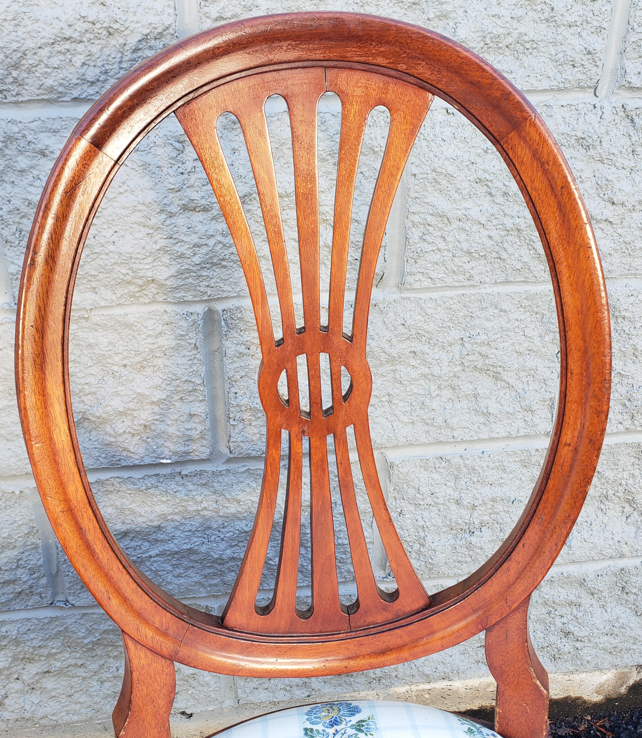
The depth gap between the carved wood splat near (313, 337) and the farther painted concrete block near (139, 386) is 0.27 m.
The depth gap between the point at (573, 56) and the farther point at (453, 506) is 0.17 m.
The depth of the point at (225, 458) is 1.16 m.
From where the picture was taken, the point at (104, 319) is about 1.07 m away.
